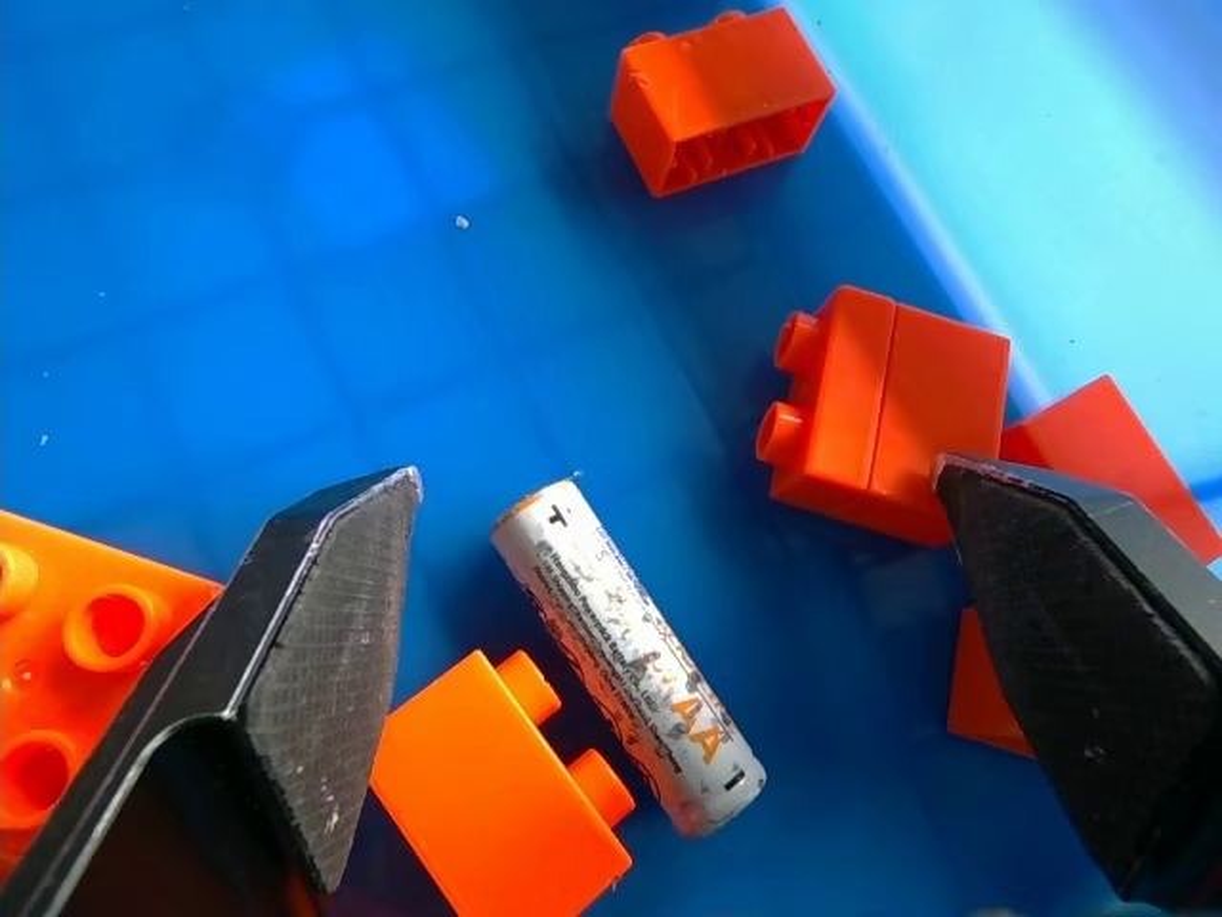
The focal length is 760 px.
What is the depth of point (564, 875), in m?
0.084
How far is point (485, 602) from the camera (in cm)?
10.8
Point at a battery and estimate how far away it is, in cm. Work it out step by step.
Pixel: (659, 705)
Endpoints: (524, 499), (732, 817)
Size in the image = sqrt((732 - 524)**2 + (817 - 499)**2) = 380 px
Real size ~ 4.6 cm
Distance from the camera = focal length * real size / size in the image = 760 * 4.6 / 380 = 9.2 cm
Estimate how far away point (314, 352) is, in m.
0.115
